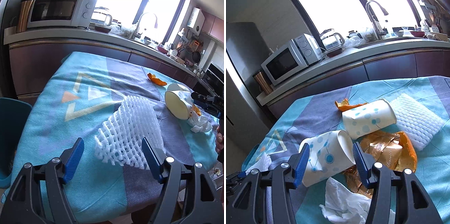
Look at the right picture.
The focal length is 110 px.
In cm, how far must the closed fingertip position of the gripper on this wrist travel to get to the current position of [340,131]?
3.0

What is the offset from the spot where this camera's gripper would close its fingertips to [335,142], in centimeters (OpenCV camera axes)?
(0.5, -0.8, 0.3)

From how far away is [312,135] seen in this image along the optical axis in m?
0.237

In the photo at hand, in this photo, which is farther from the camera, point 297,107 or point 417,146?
point 297,107

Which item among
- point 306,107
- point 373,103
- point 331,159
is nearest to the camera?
point 331,159

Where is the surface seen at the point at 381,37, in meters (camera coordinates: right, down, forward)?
(0.433, -0.717, 0.773)

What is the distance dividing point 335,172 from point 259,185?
0.320ft

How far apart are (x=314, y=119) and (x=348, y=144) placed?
6.55 inches

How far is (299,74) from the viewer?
2.086 feet

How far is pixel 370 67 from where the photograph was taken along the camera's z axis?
51.5cm

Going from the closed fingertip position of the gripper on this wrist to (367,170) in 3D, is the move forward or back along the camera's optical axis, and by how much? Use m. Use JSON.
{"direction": "back", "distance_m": 0.058}

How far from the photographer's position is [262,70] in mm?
712

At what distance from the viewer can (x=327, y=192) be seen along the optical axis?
10.5cm

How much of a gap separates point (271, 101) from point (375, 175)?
2.561 ft

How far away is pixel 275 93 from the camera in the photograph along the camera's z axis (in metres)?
0.608

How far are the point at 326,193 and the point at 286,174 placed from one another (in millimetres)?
76

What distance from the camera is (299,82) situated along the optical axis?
1.869 ft

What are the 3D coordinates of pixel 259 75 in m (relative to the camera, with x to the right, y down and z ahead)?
(-0.563, -0.279, 0.578)

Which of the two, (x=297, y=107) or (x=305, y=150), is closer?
(x=305, y=150)

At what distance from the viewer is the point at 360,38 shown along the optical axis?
2.571 ft

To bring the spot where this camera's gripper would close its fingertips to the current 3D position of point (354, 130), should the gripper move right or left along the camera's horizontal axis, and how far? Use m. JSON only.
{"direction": "right", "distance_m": 0.033}

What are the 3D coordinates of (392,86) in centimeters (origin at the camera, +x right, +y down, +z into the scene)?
(15.2, -7.4, 26.4)

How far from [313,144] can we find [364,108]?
0.316 ft

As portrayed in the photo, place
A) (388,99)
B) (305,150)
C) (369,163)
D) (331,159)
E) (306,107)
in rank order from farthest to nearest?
(306,107) > (388,99) > (331,159) > (305,150) > (369,163)

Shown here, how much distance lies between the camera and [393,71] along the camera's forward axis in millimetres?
516

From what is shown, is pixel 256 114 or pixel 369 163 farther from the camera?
pixel 256 114

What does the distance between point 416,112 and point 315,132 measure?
22.4 centimetres
